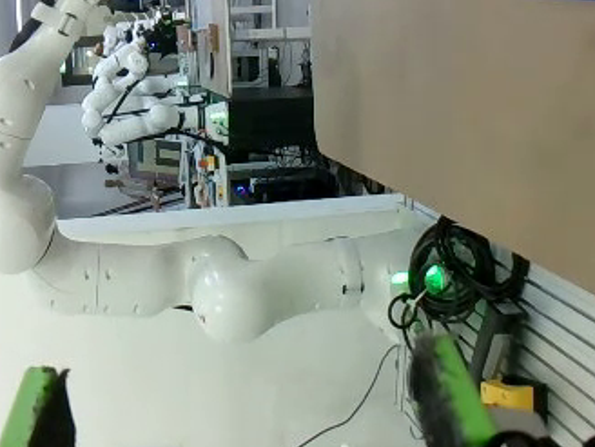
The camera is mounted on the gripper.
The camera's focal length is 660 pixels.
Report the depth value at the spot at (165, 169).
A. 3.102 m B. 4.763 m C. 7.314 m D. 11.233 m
B
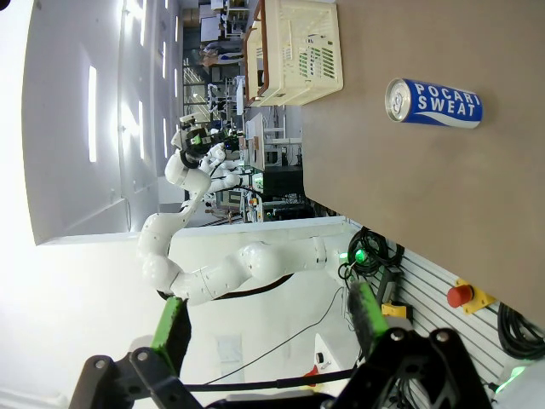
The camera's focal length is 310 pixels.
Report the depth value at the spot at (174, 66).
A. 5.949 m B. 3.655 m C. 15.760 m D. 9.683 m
A
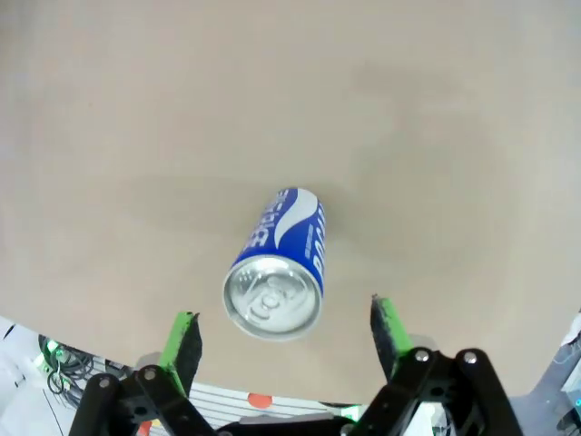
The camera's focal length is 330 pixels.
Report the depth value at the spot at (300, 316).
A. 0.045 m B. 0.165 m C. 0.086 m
B
